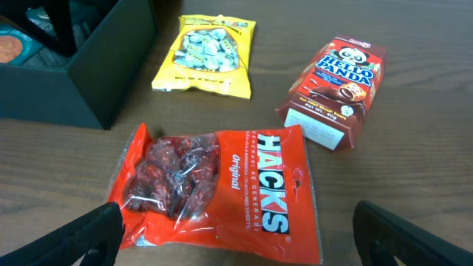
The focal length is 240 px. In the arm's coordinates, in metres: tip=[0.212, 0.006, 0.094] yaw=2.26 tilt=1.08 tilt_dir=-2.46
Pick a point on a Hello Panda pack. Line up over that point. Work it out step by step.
Hello Panda pack: at (326, 106)
Where the gripper would land: (231, 263)
Offset right in the picture ≈ 0.085 m
Offset up in the picture ≈ 0.124 m
Picture right, in the arm's axes = (cos(yaw), sin(yaw)) = (cos(2.26), sin(2.26)) = (-0.636, 0.772)
Picture up, in the arm's axes = (-sin(yaw), cos(yaw)) = (-0.772, -0.636)
Move = offset right × picture right + offset up × picture up = 0.085 × (-0.636, 0.772) + 0.124 × (-0.772, -0.636) = (-0.150, -0.013) m
Goal = tip + move = (0.212, 0.006) + (-0.150, -0.013) = (0.062, -0.007) m
Length of the move = √((-0.150)² + (-0.013)²) = 0.151 m
Lined up before the move (within 0.02 m)? 0.151 ≥ 0.02, so no
